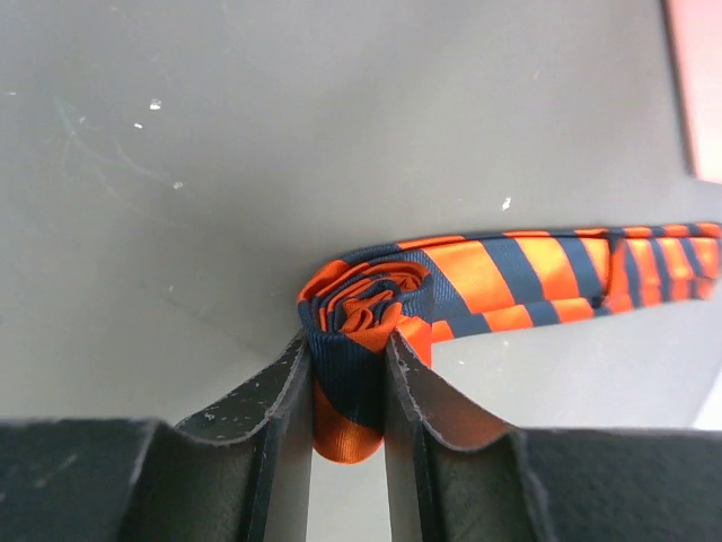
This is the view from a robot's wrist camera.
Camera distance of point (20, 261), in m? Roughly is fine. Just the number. 0.11
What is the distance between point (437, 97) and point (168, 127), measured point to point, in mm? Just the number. 100
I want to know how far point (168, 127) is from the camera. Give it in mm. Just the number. 119
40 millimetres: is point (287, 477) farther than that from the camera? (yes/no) Yes
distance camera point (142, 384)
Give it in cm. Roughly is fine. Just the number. 13
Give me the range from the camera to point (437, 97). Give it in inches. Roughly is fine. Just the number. 7
